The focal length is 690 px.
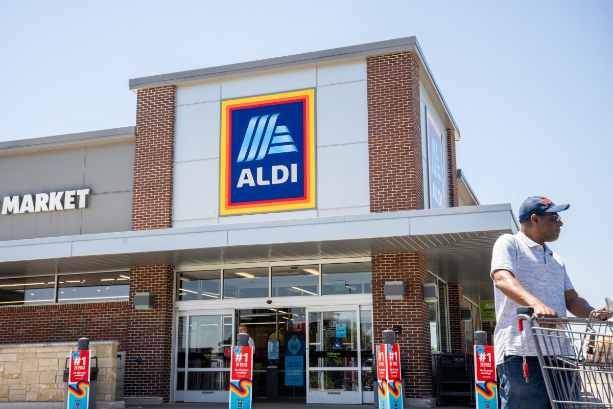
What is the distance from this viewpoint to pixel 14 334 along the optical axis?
59.6ft

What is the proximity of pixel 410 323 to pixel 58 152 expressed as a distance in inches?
404

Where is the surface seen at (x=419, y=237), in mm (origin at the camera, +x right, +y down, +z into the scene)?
(2219, 659, 13570)

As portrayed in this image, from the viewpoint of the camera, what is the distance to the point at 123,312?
17234 mm

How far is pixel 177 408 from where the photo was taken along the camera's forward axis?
1488 cm

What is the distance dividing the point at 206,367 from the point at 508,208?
8.27 m

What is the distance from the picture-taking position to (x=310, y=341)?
15836 millimetres

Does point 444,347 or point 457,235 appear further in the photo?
point 444,347

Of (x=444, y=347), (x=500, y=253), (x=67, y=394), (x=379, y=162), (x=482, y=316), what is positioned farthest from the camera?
(x=482, y=316)

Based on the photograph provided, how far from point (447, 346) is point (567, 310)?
1532 centimetres

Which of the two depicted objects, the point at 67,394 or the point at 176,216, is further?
the point at 176,216

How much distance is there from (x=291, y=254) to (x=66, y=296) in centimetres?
656

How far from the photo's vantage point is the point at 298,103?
1645 cm

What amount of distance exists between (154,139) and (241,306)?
4.76 m

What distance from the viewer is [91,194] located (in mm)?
17688

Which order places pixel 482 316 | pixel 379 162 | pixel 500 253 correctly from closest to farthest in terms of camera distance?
1. pixel 500 253
2. pixel 379 162
3. pixel 482 316

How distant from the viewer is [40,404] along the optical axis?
544 inches

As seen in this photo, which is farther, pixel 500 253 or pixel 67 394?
pixel 67 394

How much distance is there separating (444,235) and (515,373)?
9.29 metres

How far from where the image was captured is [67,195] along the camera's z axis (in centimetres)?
1778

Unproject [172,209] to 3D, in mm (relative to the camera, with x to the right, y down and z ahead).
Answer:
(-3291, 132, 16969)

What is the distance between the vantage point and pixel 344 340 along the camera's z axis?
1562cm

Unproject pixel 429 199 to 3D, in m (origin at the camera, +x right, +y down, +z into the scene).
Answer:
(3.01, -0.13, 16.80)
